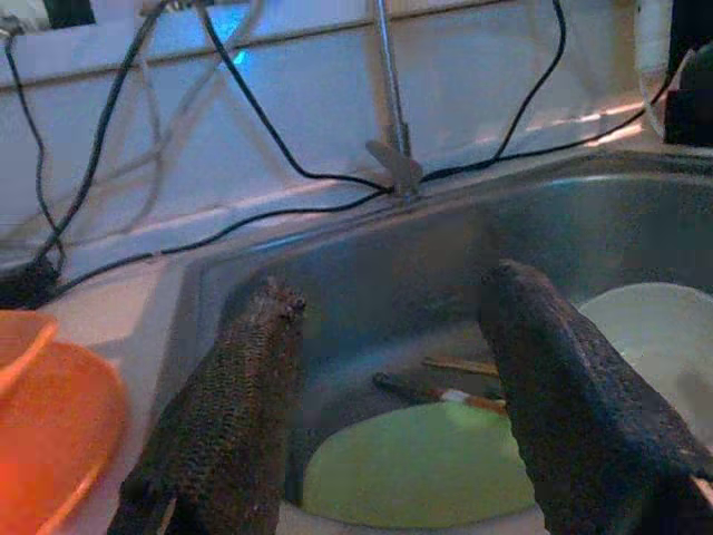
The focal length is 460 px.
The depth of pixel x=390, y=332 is 51.4 centimeters.
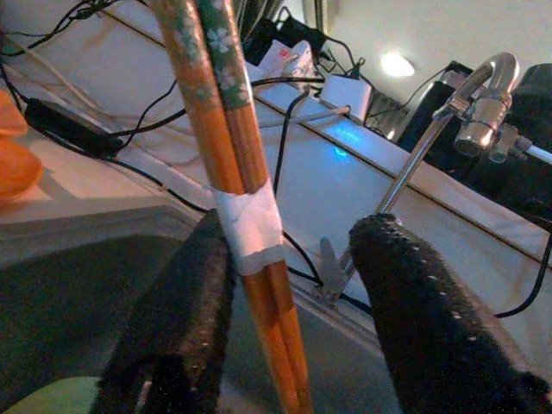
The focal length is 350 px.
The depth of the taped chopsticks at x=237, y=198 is 7.3 centimeters.
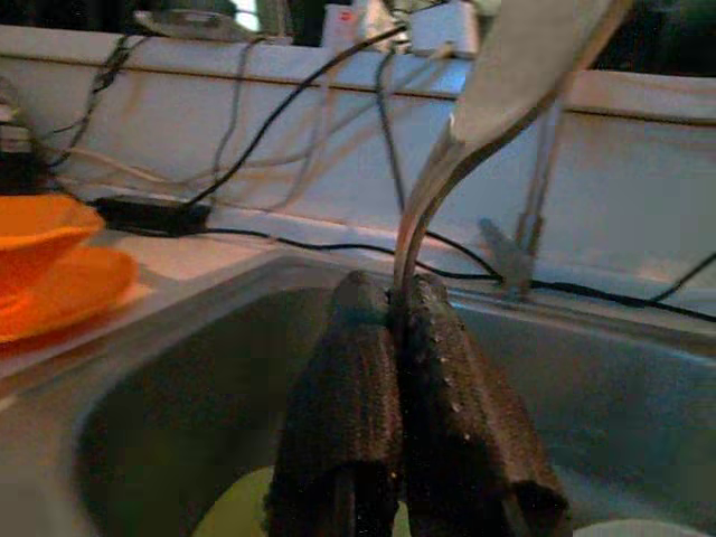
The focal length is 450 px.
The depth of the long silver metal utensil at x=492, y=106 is 7.6 centimeters.
